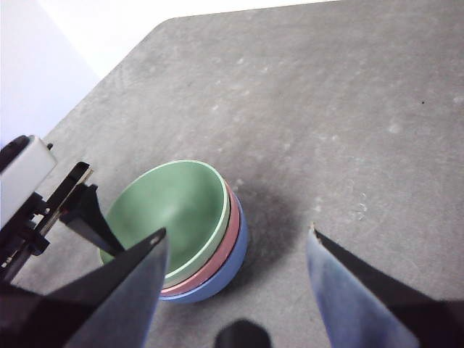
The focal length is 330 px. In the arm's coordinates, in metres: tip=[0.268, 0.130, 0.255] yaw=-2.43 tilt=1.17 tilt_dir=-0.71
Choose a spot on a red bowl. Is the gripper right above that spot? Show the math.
Red bowl: at (221, 255)
Where the gripper would land: below the image
Gap right in the image ≈ -0.070 m
Gap up in the image ≈ 0.092 m
Image right, in the arm's axes = (cos(yaw), sin(yaw)) = (cos(-2.43), sin(-2.43)) = (-0.757, -0.653)
Image up, in the arm's axes = (-sin(yaw), cos(yaw)) = (0.653, -0.757)
Move = gap right × image right + gap up × image up = -0.070 × (-0.757, -0.653) + 0.092 × (0.653, -0.757) = (0.113, -0.024) m
Goal = tip + move = (0.268, 0.130) + (0.113, -0.024) = (0.381, 0.106) m
Length of the move = √(0.113² + (-0.024)²) = 0.116 m
Lined up (within 0.02 m)? 0.116 ≥ 0.02, so no
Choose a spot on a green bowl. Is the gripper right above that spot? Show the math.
Green bowl: at (173, 207)
Where the gripper would land: below the image
Gap right in the image ≈ -0.149 m
Gap up in the image ≈ 0.189 m
Image right, in the arm's axes = (cos(yaw), sin(yaw)) = (cos(-2.43), sin(-2.43)) = (-0.757, -0.653)
Image up, in the arm's axes = (-sin(yaw), cos(yaw)) = (0.653, -0.757)
Move = gap right × image right + gap up × image up = -0.149 × (-0.757, -0.653) + 0.189 × (0.653, -0.757) = (0.236, -0.046) m
Goal = tip + move = (0.268, 0.130) + (0.236, -0.046) = (0.504, 0.084) m
Length of the move = √(0.236² + (-0.046)²) = 0.240 m
Lined up (within 0.02 m)? 0.240 ≥ 0.02, so no
